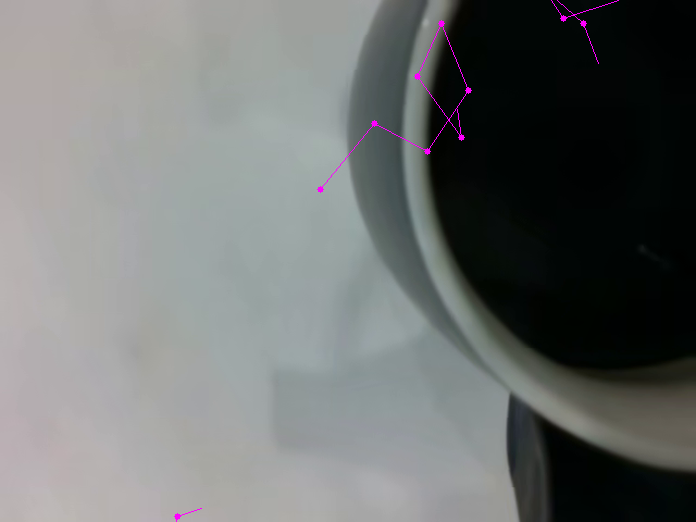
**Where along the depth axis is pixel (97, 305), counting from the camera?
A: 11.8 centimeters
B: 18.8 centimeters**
B

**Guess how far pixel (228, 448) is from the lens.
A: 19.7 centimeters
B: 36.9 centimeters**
A

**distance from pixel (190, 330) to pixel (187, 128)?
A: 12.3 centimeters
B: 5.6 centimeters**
B

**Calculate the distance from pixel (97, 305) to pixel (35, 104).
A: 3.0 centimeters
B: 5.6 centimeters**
B

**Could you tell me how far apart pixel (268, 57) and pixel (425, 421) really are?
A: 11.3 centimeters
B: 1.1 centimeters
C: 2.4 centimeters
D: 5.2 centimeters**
A

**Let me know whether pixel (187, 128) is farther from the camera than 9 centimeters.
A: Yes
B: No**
A

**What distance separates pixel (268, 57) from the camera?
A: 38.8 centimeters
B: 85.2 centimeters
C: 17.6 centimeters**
C

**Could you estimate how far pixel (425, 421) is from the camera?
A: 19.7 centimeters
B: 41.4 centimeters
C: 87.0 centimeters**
A

